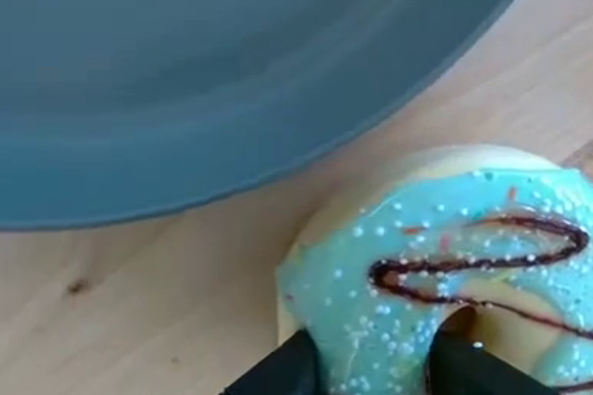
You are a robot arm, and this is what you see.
Is the pixel column number of the dark grey plate at pixel [123, 89] lower than that of the image's centre column? Yes.
When the dark grey plate at pixel [123, 89] is dragged toward the photo's centre, which side of it trails, left or right? Left.
